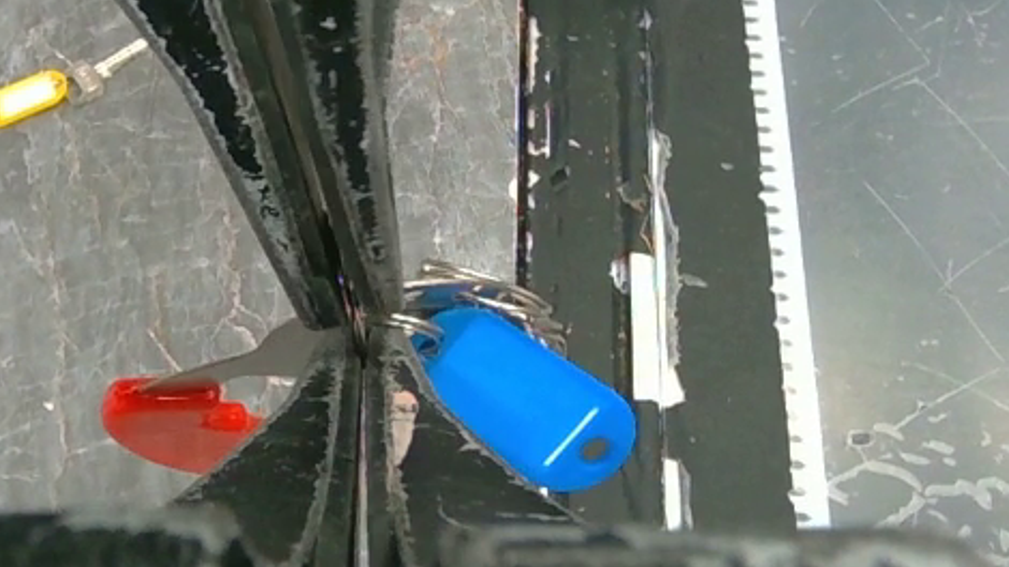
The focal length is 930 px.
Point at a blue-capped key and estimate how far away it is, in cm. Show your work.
Pixel: (533, 406)
Edge pixels: (420, 335), (619, 468)
Apparent span = sqrt((619 - 420)^2 + (468 - 335)^2) = 239 px
Physical span: about 4.4 cm
Depth = focal length * physical span / apparent span = 930 * 4.4 / 239 = 17.1 cm
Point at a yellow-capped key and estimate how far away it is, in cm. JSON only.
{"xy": [28, 95], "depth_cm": 48.6}
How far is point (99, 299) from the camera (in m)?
0.444
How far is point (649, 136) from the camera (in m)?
0.459
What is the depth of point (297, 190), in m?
0.105
